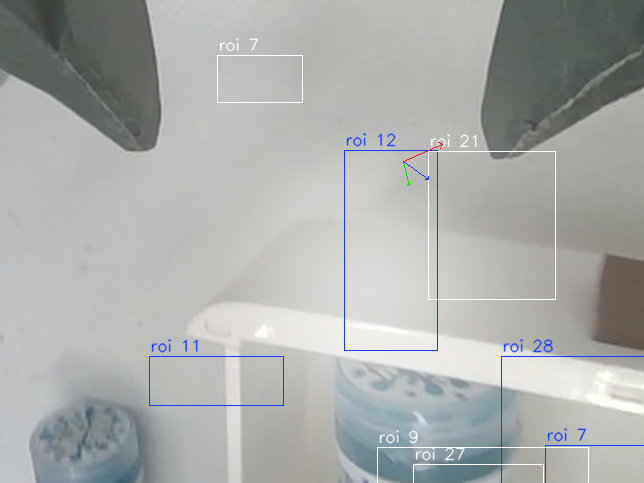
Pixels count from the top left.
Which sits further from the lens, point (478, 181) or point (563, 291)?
point (478, 181)

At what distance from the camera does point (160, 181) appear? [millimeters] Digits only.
407

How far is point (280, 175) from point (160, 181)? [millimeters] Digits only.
71

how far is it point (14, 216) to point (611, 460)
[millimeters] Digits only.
349

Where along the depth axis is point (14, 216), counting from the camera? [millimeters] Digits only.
452

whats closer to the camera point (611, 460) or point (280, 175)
point (611, 460)

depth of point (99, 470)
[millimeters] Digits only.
447

